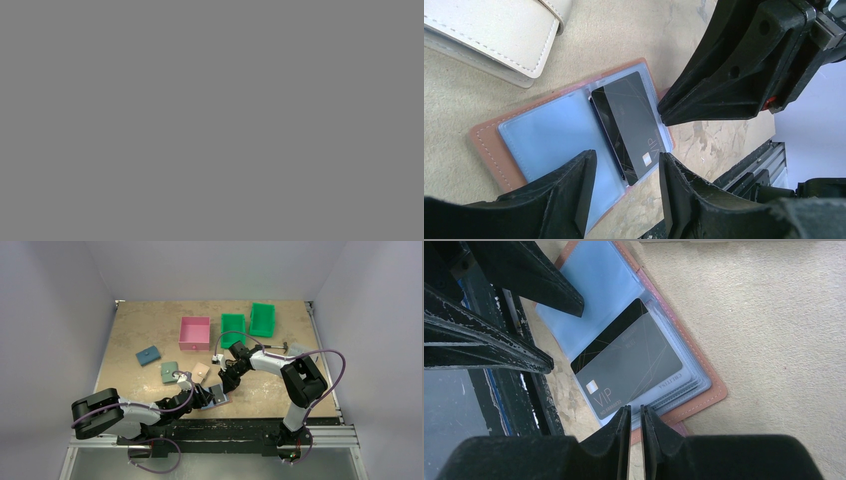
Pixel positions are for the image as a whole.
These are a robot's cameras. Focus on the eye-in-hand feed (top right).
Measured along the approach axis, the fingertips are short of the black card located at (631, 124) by 3.8 cm.
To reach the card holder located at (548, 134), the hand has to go left.
